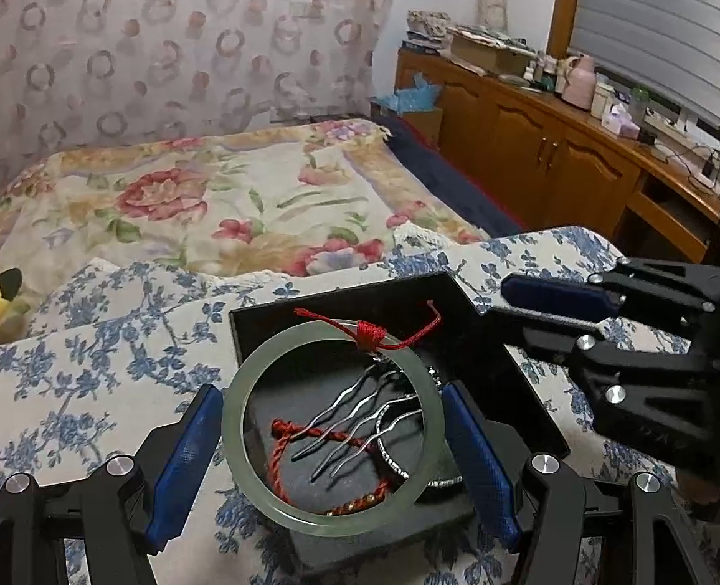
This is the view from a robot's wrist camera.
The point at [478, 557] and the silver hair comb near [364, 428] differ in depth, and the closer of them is the point at [478, 557].
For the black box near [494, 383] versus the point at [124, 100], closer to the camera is the black box near [494, 383].
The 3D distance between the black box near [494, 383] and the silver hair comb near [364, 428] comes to 3.0 inches.
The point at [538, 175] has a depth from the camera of 53.7 inches.
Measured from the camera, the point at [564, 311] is 6.5 inches away.
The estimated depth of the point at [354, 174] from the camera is 41.0 inches.
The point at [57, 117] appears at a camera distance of 49.7 inches.
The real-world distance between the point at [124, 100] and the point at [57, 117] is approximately 14.2 inches.
